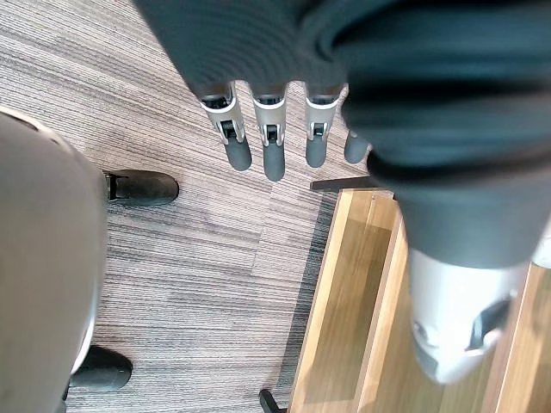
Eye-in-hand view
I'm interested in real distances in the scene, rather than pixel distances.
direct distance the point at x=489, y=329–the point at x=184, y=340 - 0.58 m
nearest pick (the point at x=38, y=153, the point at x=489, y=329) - the point at x=489, y=329
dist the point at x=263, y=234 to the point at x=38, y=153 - 0.47 m
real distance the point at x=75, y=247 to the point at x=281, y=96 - 0.15 m
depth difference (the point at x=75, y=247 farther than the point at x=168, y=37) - 0.08 m
